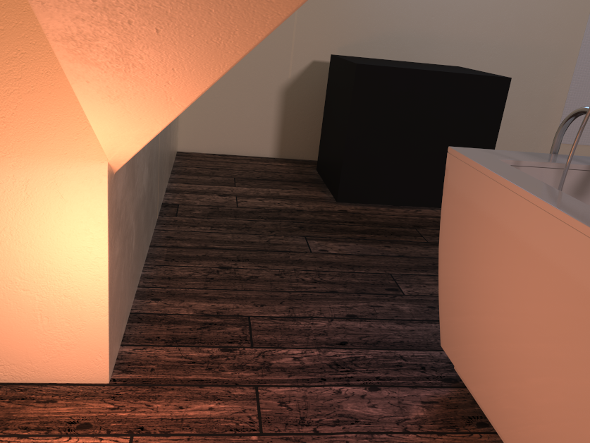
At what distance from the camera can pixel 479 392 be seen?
5.09 feet

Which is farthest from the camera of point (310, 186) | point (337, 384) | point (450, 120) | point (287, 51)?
point (287, 51)

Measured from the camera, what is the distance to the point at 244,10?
77 centimetres

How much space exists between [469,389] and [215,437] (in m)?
0.72

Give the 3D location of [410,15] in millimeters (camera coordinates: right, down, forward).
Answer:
(801, -1422, 4340)

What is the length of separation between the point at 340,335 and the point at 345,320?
113 millimetres

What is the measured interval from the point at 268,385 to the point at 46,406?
57 cm

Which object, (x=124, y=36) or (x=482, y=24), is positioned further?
(x=482, y=24)

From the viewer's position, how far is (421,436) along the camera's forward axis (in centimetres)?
156

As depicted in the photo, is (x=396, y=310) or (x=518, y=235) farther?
(x=396, y=310)

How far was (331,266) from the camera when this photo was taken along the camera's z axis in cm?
259

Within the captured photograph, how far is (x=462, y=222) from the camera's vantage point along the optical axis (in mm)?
1641

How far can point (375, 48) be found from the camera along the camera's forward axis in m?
4.38

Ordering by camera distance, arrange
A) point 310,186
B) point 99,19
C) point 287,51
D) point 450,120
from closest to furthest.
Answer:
point 99,19 < point 450,120 < point 310,186 < point 287,51

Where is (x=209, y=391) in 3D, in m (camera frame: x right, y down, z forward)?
(-0.23, 0.46, 1.66)

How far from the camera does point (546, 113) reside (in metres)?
4.68

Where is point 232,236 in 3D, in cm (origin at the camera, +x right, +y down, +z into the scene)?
(-28, 7, 284)

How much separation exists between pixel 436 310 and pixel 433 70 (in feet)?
5.20

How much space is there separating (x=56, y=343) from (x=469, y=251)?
108cm

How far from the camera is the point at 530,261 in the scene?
128 cm

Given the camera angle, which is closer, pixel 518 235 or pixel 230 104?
pixel 518 235

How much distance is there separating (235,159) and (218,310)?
2.37 m

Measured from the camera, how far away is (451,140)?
138 inches
